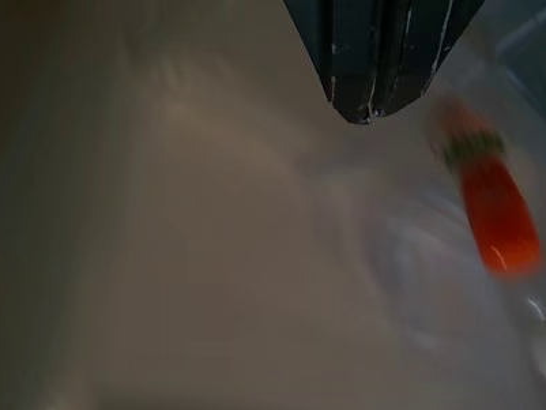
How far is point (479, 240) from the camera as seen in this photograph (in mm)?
227

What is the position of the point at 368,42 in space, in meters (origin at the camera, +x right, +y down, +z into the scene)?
(0.014, -0.024, 0.078)

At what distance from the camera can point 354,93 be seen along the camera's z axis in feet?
0.29

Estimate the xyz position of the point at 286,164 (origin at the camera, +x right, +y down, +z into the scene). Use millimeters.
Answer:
(7, -20, 261)

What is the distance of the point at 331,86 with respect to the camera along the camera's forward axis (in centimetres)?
8.7

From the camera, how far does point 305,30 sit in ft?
0.26

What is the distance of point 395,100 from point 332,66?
15 mm

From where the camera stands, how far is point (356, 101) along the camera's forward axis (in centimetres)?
9.1

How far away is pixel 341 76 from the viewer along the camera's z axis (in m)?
0.08

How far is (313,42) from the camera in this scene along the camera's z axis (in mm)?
80

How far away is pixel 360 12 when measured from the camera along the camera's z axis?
0.239 feet

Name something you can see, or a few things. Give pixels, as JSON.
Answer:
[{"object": "orange-capped bottle", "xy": [497, 209]}]
